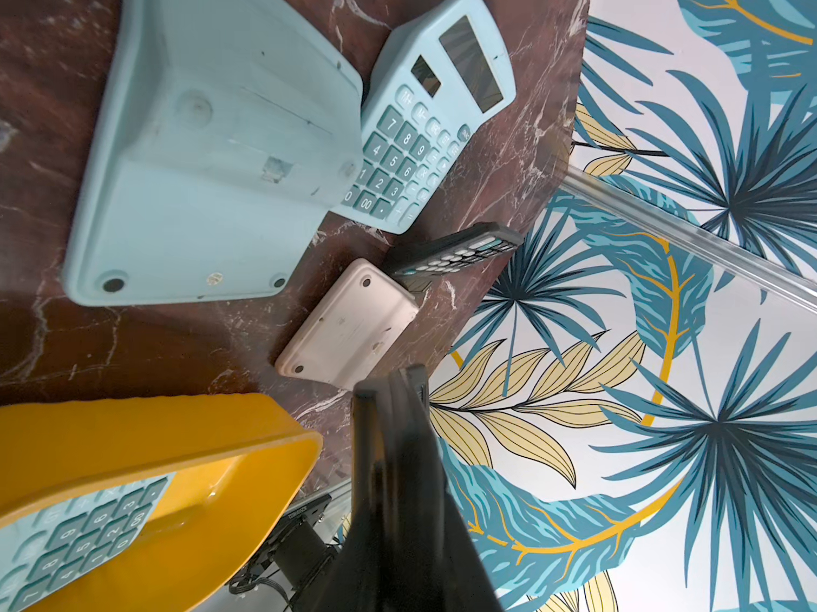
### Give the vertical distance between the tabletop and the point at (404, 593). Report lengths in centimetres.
Its height is 17.9 cm.

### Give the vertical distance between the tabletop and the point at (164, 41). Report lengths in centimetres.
It's 2.9 cm up.

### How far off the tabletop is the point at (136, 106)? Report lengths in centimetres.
Its height is 2.7 cm.

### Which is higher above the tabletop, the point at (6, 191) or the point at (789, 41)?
The point at (789, 41) is higher.

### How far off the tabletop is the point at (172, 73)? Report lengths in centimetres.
Its height is 3.5 cm.

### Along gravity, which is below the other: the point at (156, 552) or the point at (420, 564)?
The point at (156, 552) is lower.

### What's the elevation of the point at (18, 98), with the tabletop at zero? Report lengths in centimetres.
Its height is 0.0 cm.

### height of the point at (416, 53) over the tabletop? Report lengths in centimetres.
Its height is 2.6 cm.

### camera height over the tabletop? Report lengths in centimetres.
It's 17.7 cm up.

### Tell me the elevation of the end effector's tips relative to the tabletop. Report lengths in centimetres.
I'd estimate 16.8 cm.

